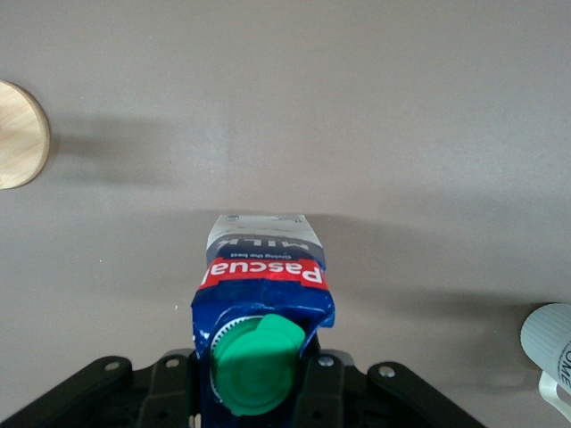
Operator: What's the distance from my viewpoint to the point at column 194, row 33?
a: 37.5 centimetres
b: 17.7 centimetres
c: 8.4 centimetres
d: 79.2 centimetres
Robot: a
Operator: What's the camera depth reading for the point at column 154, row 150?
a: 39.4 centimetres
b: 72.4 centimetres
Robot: a
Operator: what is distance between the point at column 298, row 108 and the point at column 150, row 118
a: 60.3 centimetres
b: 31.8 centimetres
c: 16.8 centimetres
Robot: c
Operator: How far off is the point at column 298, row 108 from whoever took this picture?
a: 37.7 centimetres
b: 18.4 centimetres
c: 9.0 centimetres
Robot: a
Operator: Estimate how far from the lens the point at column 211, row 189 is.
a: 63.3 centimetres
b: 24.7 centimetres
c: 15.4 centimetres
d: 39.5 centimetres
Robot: d
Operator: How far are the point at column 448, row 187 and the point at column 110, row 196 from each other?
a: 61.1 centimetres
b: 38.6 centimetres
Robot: b
